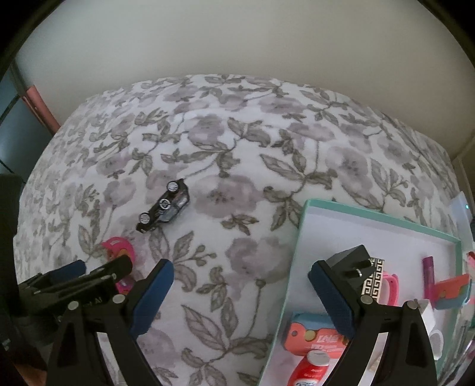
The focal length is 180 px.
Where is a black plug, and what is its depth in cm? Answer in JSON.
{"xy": [350, 261], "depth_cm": 11.4}
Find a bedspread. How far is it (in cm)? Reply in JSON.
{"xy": [237, 166], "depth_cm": 21.8}
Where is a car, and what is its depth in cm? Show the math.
Pixel: (165, 206)
Endpoints: (156, 201), (175, 218)
Size in the image = sqrt((175 - 156)**2 + (218 - 201)**2) = 25 px
Actual size ~ 2.6 cm
Depth = focal length * actual size / size in the image = 180 * 2.6 / 25 = 18.7 cm
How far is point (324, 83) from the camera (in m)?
0.30
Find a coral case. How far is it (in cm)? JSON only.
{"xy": [312, 335], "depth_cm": 11.9}
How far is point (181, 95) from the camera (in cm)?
30.9
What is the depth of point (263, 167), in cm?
21.5
